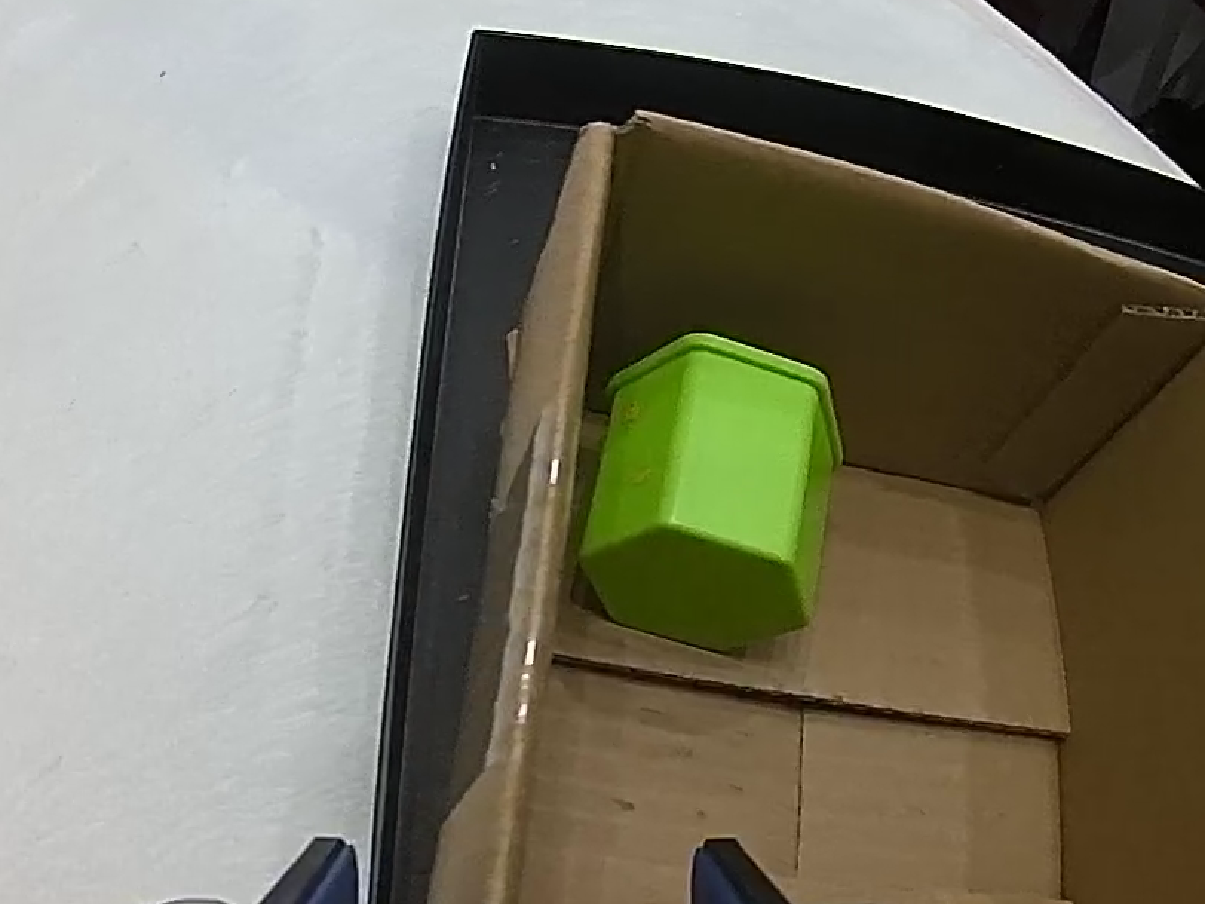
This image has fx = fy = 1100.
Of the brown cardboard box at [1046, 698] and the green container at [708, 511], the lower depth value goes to the green container.
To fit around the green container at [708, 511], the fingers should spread 48 millimeters.
